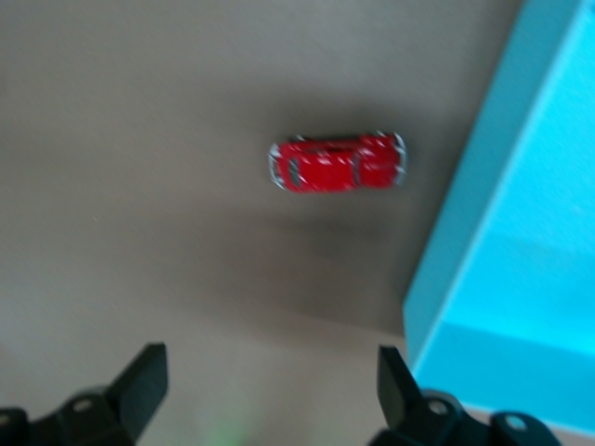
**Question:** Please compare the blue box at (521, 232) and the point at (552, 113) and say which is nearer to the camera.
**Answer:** The point at (552, 113)

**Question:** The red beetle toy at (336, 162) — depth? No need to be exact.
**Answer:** 30 centimetres

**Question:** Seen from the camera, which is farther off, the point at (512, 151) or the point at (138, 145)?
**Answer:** The point at (138, 145)

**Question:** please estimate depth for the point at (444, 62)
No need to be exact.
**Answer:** 29 centimetres

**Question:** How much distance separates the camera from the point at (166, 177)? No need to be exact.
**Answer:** 35 centimetres

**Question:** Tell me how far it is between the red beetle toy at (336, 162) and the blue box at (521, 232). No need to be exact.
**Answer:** 20 centimetres

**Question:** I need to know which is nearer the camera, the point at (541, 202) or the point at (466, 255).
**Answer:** The point at (466, 255)

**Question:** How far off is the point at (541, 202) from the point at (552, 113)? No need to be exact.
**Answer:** 8 centimetres

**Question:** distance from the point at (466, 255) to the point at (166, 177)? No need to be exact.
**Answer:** 28 centimetres

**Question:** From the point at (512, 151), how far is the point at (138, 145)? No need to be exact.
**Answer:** 31 centimetres

